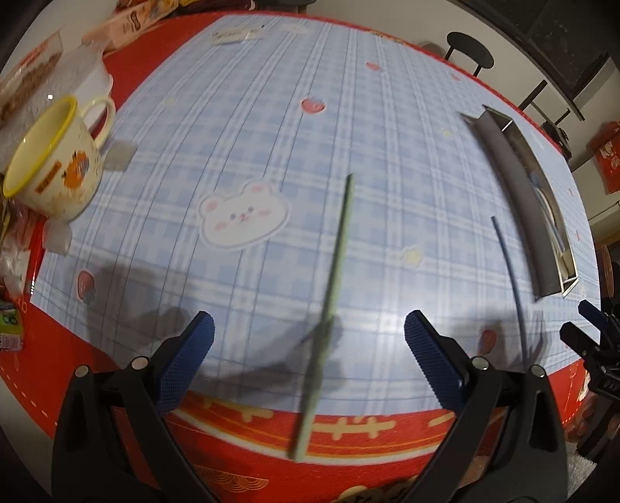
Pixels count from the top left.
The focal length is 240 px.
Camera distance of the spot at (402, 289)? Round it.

17 cm

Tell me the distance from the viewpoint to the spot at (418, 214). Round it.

19 cm

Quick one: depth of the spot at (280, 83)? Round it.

22 cm

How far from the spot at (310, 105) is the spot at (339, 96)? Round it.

4 cm

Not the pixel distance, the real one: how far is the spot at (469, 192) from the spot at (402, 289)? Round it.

15 cm

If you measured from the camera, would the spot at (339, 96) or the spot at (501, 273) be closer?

the spot at (501, 273)

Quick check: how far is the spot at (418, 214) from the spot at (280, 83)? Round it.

21 cm

